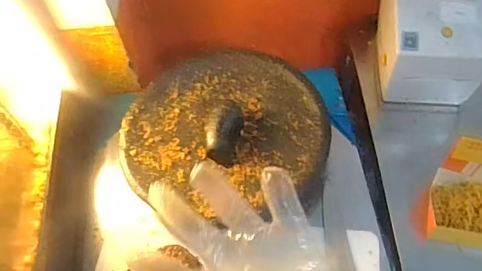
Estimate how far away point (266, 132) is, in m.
0.755
